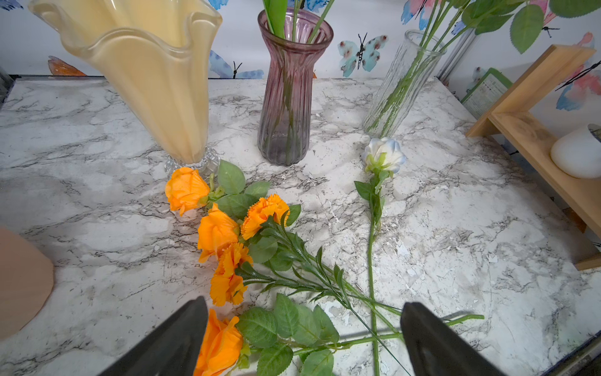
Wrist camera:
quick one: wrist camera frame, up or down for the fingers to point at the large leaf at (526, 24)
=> Up
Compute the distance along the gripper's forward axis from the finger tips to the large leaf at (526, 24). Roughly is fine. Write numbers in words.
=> Twenty-nine centimetres
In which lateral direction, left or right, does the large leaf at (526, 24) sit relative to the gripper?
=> Right
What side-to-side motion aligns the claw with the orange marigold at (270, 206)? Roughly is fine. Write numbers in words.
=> Left by four centimetres
